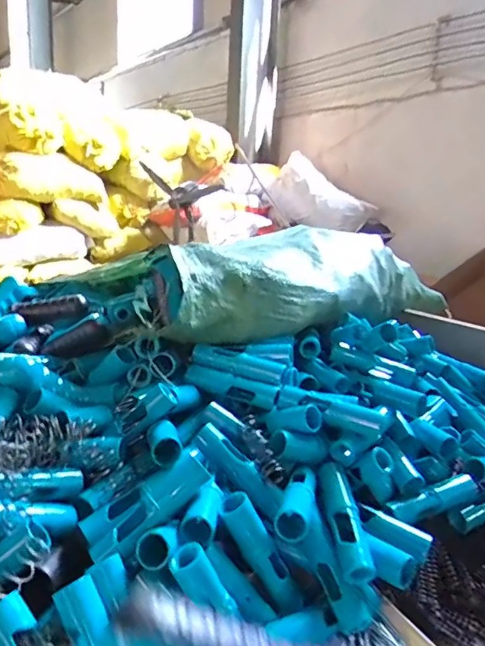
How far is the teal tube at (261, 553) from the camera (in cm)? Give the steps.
Edges: (227, 496), (294, 612)
True span ≈ 12.7 cm
Span in pixels = √((294 - 227)² + (612 - 496)²) = 134 px
Focal length ≈ 490 px
Distance = focal length · true span / span in pixels = 490 · 12.7 / 134 = 46.4 cm
